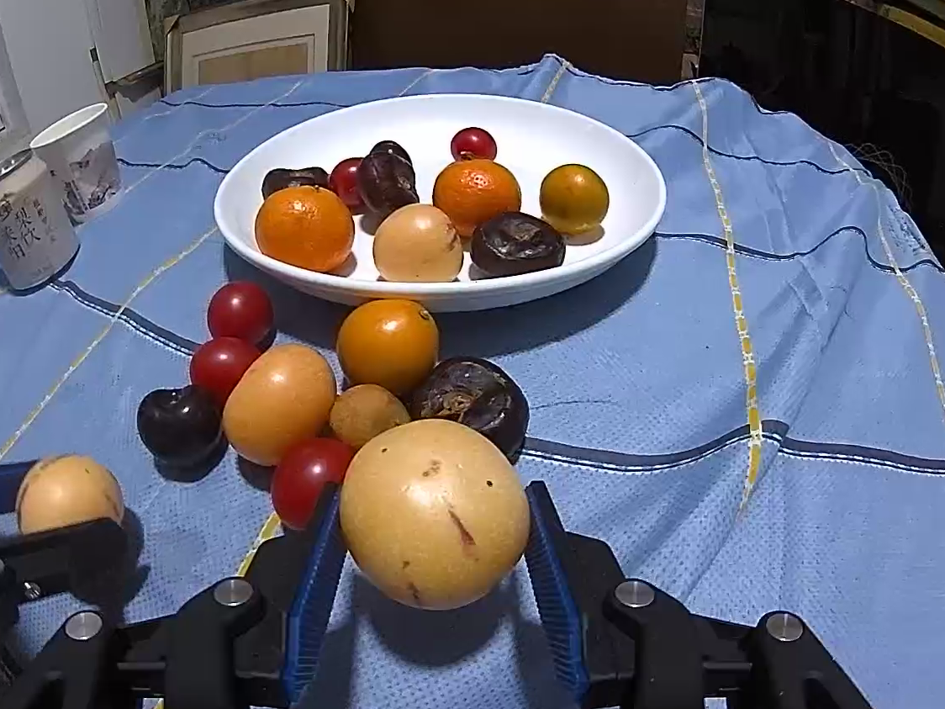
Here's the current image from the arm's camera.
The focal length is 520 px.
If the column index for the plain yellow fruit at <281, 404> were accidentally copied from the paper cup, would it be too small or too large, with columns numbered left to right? too small
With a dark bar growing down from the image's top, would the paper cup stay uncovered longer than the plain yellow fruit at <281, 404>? no
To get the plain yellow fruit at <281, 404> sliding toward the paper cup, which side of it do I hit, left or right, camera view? right
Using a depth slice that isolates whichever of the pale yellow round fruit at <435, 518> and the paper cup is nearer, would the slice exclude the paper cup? yes
